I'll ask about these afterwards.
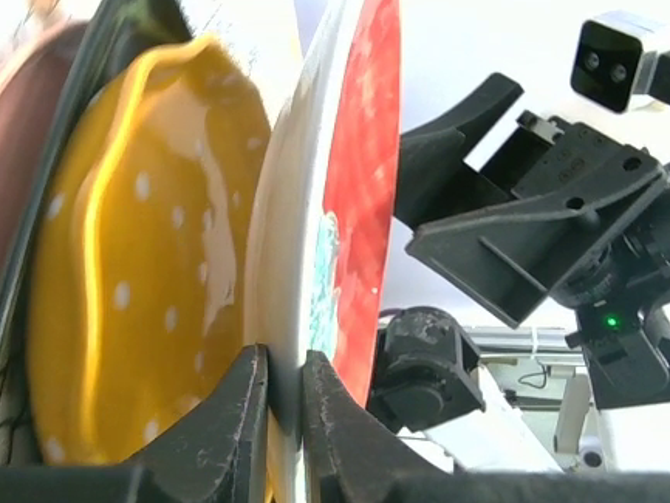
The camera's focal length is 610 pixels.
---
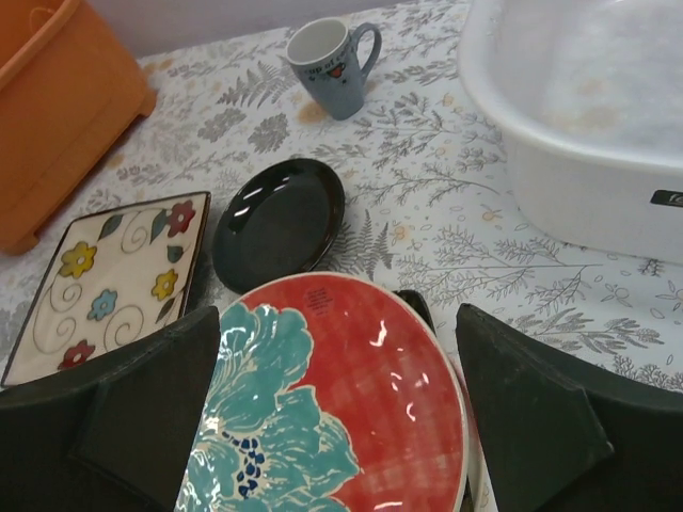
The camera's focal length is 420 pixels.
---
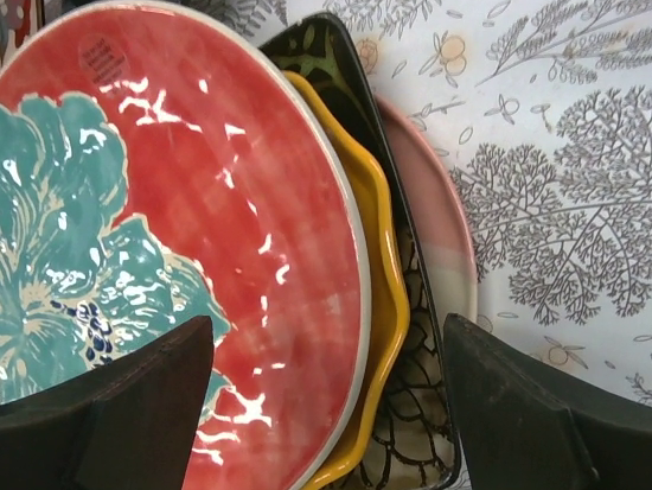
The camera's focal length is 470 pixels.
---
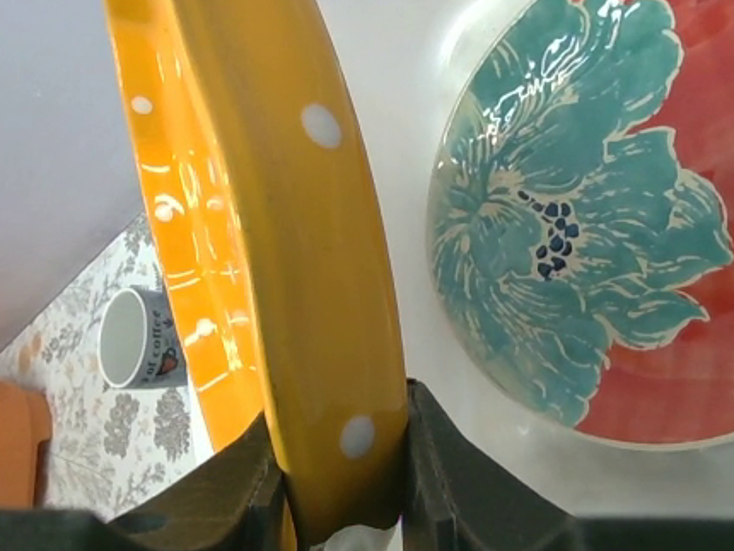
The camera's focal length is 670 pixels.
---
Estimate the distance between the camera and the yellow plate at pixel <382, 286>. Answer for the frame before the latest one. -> ~160 millimeters
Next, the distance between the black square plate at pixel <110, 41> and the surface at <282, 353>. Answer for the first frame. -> ~111 millimeters
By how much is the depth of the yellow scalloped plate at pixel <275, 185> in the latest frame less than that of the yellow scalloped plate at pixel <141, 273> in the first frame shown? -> 86 millimeters
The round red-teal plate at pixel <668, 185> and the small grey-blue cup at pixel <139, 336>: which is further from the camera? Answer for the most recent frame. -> The small grey-blue cup
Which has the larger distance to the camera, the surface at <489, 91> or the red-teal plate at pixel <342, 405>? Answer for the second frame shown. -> The red-teal plate at pixel <342, 405>
